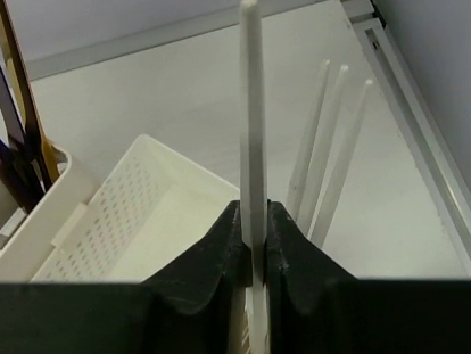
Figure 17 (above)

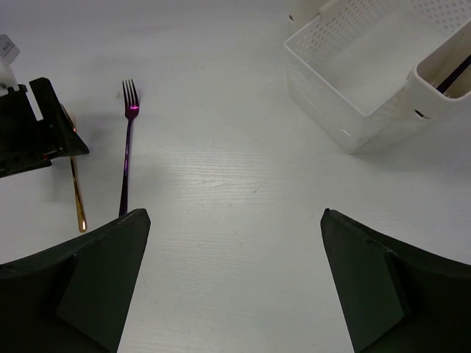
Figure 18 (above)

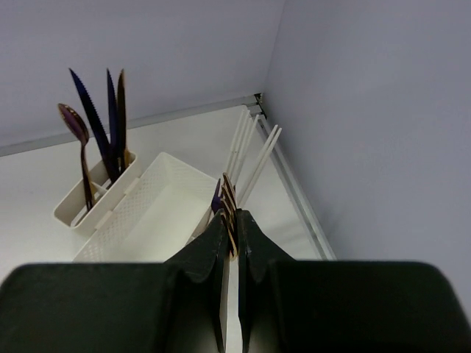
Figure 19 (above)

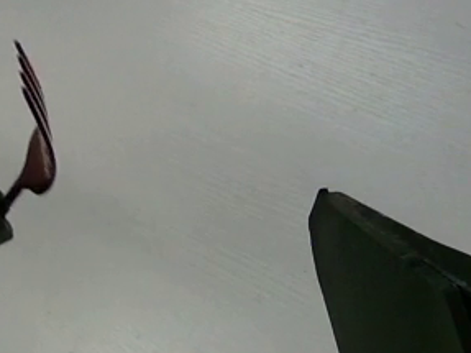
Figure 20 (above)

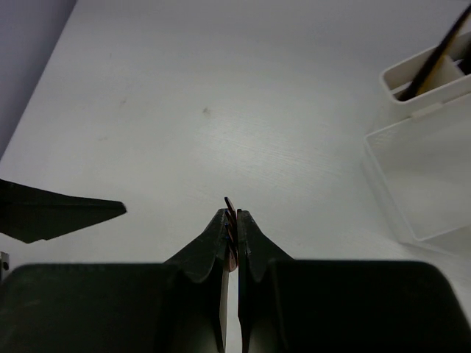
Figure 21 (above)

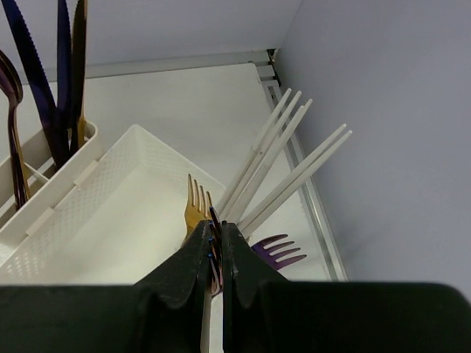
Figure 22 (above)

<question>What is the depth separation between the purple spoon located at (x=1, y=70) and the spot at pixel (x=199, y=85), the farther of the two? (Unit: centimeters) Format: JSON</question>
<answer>{"result_cm": 27.8}</answer>
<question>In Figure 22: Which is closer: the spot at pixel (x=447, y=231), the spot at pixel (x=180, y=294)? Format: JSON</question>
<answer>{"result": "spot at pixel (x=180, y=294)"}</answer>
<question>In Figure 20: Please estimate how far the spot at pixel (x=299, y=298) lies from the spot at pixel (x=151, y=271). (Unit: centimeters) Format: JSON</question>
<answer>{"result_cm": 10.7}</answer>
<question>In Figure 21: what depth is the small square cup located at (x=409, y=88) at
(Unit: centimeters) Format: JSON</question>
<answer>{"result_cm": 31.6}</answer>
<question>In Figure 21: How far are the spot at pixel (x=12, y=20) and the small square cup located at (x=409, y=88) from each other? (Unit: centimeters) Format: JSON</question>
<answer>{"result_cm": 81.0}</answer>
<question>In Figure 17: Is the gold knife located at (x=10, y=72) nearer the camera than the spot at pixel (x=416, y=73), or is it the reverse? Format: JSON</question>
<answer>{"result": "gold knife located at (x=10, y=72)"}</answer>
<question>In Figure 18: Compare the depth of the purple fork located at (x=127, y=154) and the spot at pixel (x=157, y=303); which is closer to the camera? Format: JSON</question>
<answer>{"result": "spot at pixel (x=157, y=303)"}</answer>
